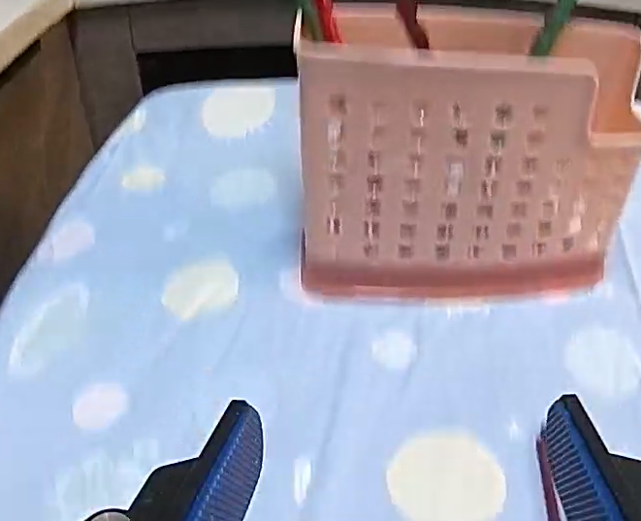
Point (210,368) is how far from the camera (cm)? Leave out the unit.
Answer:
30.1
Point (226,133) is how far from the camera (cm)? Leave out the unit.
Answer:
46.6
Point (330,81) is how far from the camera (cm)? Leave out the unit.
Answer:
25.2
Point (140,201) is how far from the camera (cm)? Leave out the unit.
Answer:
40.8
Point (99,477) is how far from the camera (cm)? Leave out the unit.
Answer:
25.3
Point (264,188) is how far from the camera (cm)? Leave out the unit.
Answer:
41.4
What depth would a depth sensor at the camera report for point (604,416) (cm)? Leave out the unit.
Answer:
26.7
